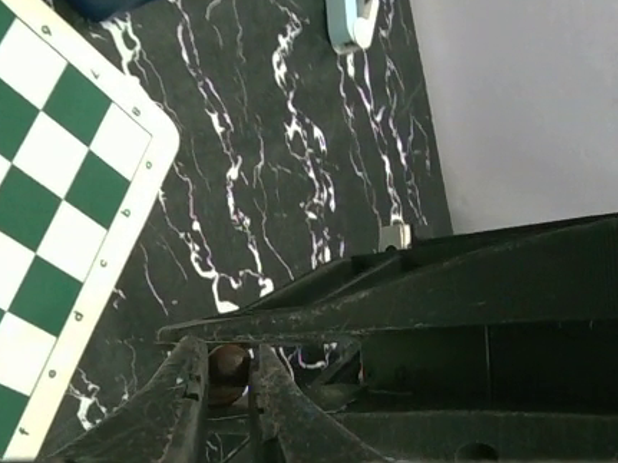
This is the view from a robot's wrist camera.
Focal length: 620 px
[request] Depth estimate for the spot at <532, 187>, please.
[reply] 72.9 centimetres
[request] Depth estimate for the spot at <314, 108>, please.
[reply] 56.0 centimetres
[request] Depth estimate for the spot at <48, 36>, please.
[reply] 35.3 centimetres
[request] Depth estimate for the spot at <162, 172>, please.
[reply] 42.0 centimetres
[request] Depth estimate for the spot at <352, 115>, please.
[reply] 60.8 centimetres
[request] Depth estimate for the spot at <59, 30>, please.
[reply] 36.0 centimetres
